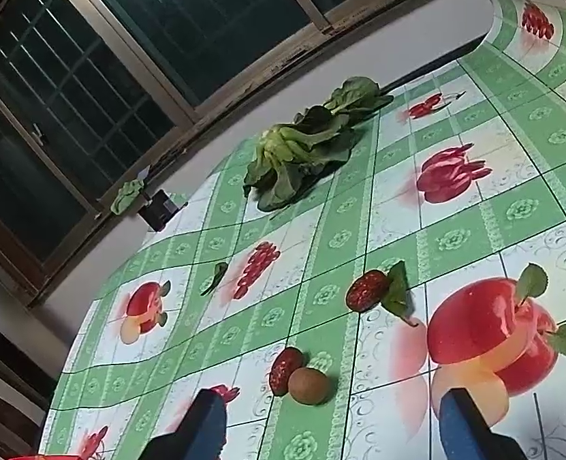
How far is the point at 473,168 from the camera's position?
1.004ft

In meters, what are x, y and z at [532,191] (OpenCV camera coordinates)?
(0.158, -0.030, 0.236)

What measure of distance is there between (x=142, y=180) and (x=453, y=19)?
123.5 cm

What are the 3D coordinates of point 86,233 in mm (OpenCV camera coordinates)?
(-922, -11, 1817)

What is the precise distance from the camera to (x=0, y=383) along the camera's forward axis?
1.546m

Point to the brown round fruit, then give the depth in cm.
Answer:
[308,386], 21.3 cm

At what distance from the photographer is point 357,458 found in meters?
0.173

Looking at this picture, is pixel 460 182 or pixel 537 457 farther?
pixel 460 182

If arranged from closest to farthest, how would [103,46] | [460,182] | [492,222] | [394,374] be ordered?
[394,374] → [492,222] → [460,182] → [103,46]

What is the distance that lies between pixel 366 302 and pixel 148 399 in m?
0.250

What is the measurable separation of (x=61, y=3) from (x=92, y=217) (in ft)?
3.292

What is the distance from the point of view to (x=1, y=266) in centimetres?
188.4

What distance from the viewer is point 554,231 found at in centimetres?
19.8

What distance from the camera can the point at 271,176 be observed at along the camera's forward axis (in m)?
0.571

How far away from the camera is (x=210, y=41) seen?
1.478 metres

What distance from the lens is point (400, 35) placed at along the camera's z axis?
1191 millimetres

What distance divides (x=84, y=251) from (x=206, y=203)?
145.7 cm
